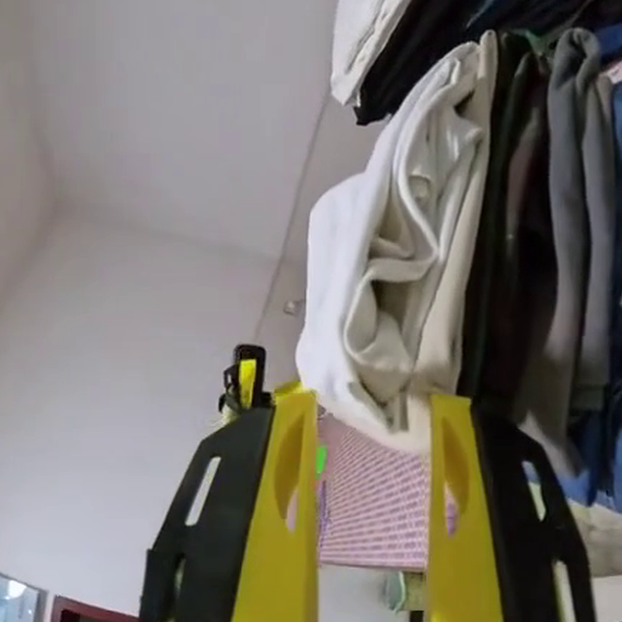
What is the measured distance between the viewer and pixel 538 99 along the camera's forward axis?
15.6cm

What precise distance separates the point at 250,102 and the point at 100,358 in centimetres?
145.7

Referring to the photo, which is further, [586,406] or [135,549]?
[135,549]

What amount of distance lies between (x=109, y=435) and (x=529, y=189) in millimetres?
2134

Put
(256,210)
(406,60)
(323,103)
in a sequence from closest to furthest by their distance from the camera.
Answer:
(406,60) < (323,103) < (256,210)

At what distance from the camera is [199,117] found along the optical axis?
173.3 centimetres

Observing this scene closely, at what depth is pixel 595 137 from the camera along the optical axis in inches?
5.46

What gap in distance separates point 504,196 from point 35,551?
2281mm

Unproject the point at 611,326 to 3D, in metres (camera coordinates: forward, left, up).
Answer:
(0.124, -0.110, -0.001)

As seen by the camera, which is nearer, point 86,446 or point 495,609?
point 495,609

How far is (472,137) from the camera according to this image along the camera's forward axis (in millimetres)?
155

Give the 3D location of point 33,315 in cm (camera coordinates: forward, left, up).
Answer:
(209.9, 161.9, 4.6)

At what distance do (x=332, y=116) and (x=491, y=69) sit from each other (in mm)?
1574

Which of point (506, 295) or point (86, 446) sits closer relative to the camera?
point (506, 295)

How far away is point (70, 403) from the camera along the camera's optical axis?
189.6 centimetres

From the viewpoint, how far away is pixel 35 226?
222.0 centimetres

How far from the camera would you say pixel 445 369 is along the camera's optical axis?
141 mm

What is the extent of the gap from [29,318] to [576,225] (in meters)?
2.614

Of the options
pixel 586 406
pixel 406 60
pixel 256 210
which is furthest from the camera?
pixel 256 210

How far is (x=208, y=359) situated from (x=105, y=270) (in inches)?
34.75

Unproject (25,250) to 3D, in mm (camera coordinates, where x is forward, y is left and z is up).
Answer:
(2201, 1763, 440)

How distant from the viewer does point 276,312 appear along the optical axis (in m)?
2.323

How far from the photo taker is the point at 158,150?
1.930m
